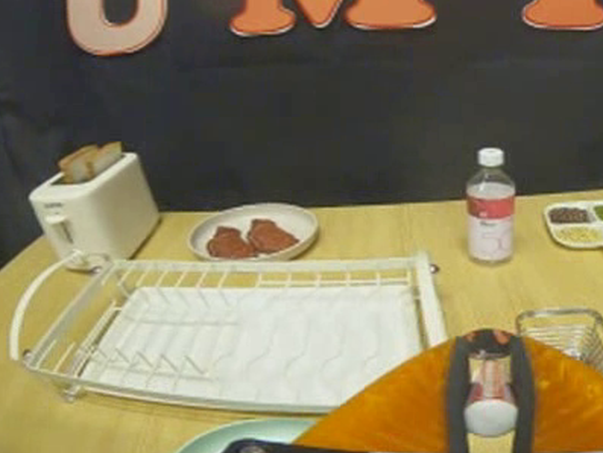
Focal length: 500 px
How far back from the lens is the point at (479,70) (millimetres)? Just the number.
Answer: 763
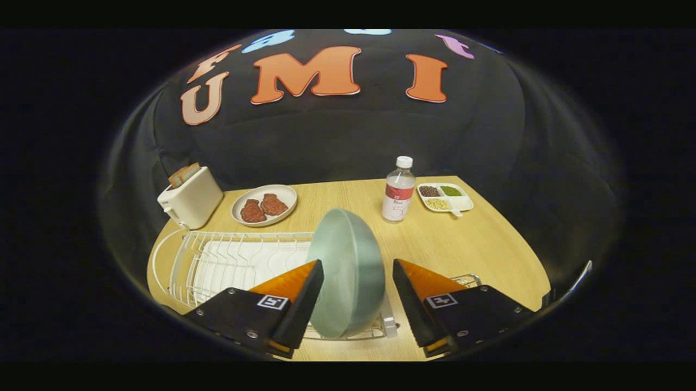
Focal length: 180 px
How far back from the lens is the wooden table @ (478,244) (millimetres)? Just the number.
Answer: 329
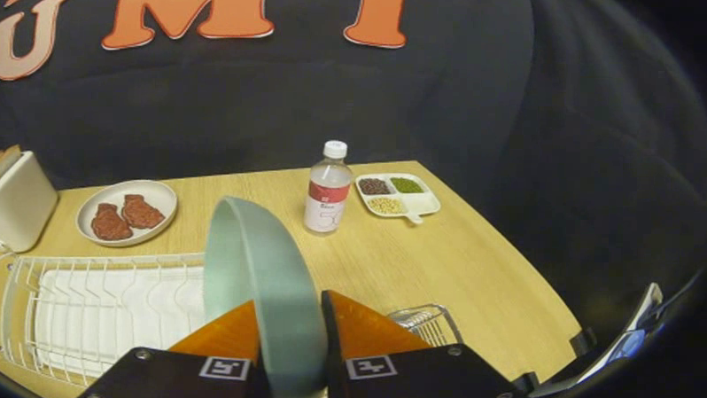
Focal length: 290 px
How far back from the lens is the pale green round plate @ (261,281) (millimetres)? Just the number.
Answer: 93
